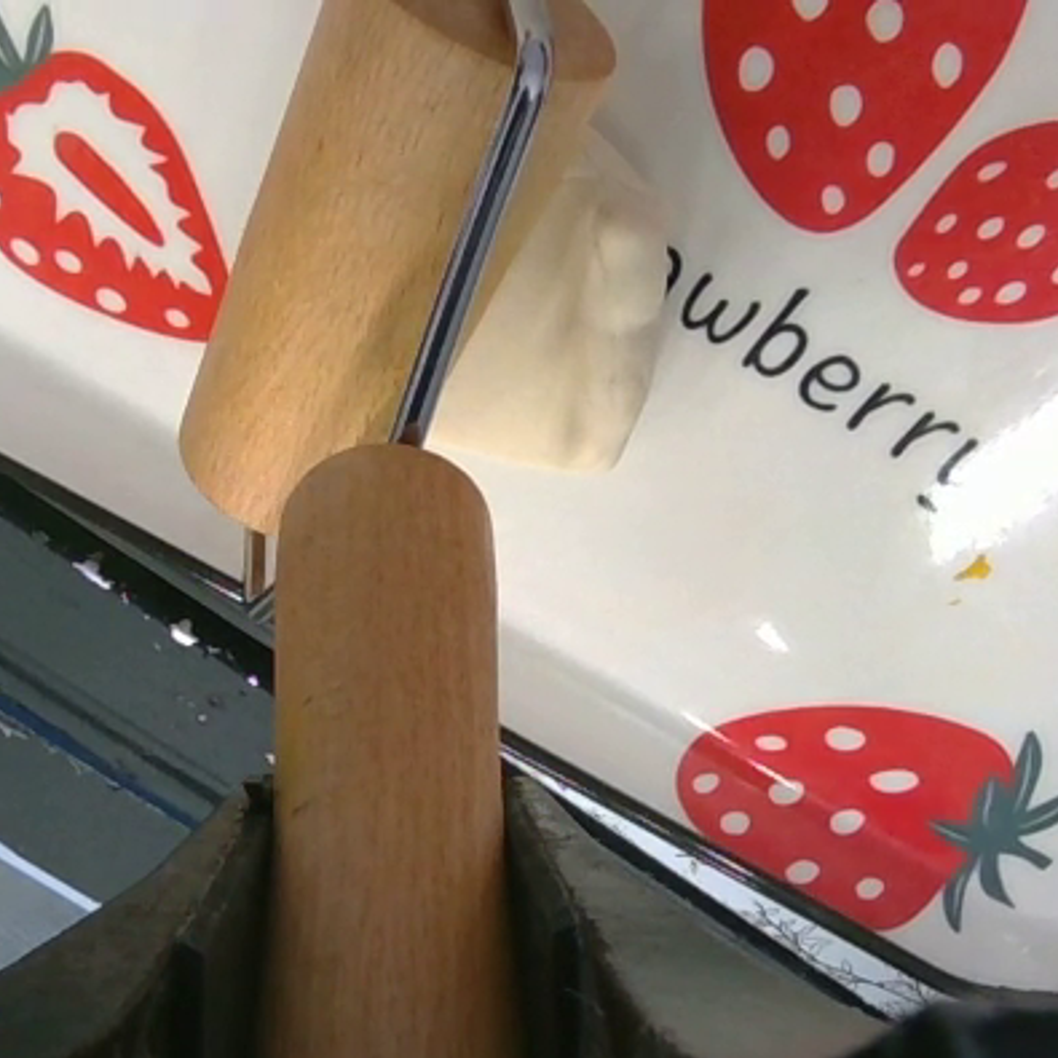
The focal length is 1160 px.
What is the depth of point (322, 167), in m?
0.162
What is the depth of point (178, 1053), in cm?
8.7
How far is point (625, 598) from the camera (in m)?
0.250
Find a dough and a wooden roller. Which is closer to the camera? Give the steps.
Dough: pixel (558, 360), depth ≈ 21.4 cm
Wooden roller: pixel (408, 65), depth ≈ 14.9 cm
Depths: 14.9 < 21.4
Closer: wooden roller
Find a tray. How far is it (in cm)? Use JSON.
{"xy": [1016, 614], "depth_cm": 22.9}
